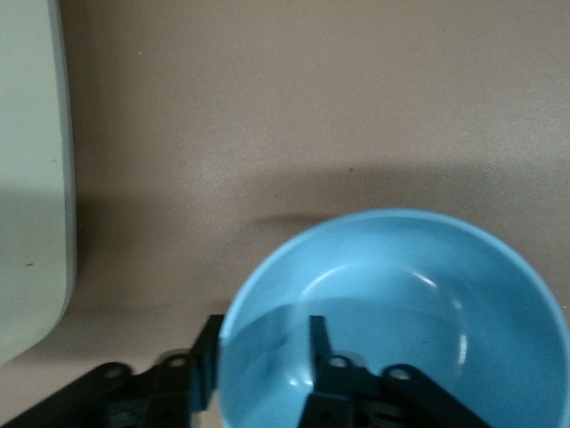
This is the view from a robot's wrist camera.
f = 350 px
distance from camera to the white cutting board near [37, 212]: 14 cm
